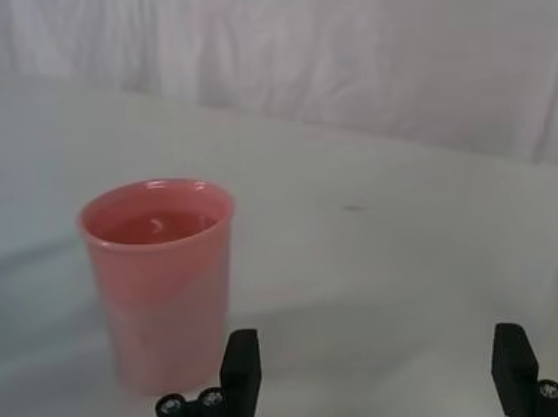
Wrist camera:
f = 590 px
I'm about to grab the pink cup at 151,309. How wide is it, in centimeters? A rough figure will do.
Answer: approx. 6 cm
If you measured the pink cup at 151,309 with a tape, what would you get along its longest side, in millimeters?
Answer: approx. 101 mm
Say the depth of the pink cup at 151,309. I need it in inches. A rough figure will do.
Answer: approx. 10 in
